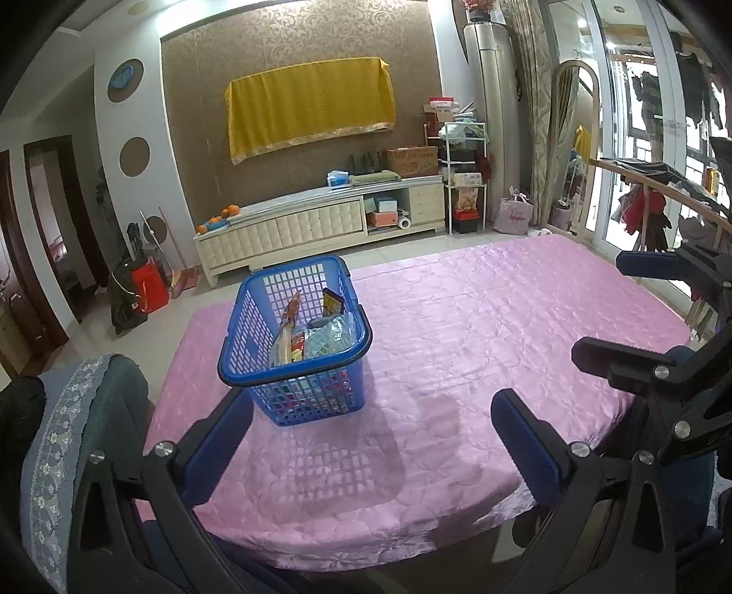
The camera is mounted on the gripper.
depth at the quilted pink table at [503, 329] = 46.2 centimetres
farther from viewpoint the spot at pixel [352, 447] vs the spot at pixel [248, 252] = The spot at pixel [248, 252]
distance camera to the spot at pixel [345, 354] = 27.3 centimetres
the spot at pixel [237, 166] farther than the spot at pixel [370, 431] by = 130.7 centimetres
